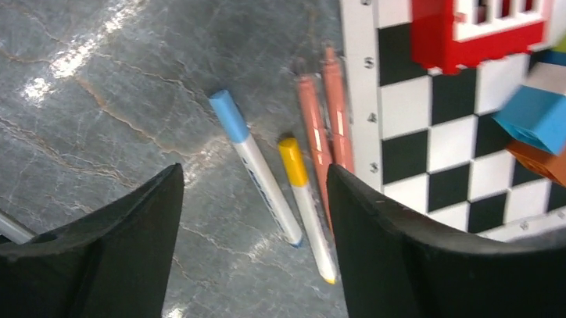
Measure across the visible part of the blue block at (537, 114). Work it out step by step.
Actual size ≈ 3.8 cm
Edge pixels: (526, 143), (548, 91)
Apparent size = √((548 - 526)² + (143 - 91)²) = 56 px
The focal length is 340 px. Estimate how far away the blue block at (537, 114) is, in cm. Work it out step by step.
Depth = focal length · actual size / apparent size = 340 · 3.8 / 56 = 23.1 cm
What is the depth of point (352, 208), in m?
0.11
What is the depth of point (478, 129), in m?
0.24
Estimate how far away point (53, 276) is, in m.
0.05
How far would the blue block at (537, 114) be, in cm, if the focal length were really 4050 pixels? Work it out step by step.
Depth = focal length · actual size / apparent size = 4050 · 3.8 / 56 = 274.8 cm
